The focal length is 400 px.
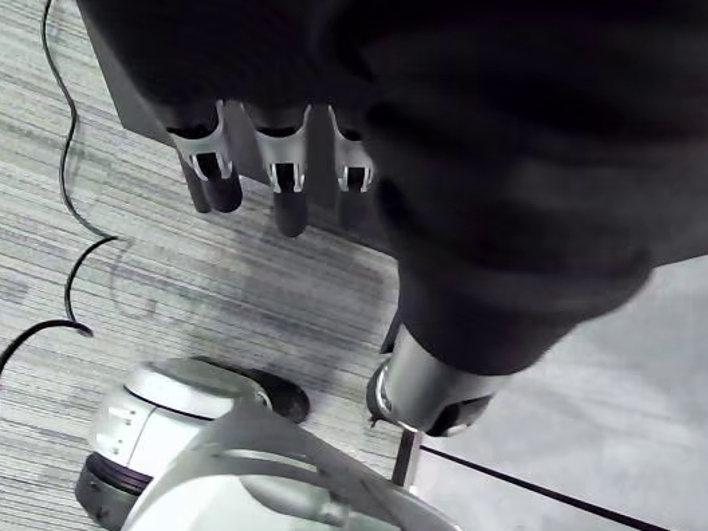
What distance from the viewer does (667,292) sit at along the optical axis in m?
0.367

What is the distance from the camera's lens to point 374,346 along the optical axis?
667 mm

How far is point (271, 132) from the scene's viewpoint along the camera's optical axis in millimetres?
168

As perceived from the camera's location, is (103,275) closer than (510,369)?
No

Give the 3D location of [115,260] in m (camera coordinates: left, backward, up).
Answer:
(0.342, -0.571, 0.006)

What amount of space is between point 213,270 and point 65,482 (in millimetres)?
339

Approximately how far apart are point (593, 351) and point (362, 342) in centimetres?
33.8

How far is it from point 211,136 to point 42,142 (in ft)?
1.988

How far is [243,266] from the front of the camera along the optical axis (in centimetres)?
62.6

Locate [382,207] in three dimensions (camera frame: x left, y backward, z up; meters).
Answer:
(-0.005, -0.074, 0.010)

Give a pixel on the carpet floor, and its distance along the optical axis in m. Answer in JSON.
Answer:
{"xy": [6, 161], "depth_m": 0.552}

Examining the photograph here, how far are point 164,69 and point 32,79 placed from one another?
2.330 ft

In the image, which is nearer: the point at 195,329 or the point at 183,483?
the point at 183,483

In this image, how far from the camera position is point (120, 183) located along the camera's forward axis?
1.951 ft

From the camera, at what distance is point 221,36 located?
0.216 feet

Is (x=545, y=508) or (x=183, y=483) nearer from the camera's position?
(x=183, y=483)

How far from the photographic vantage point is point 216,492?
0.321 feet

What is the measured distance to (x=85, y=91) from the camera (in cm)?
60.4
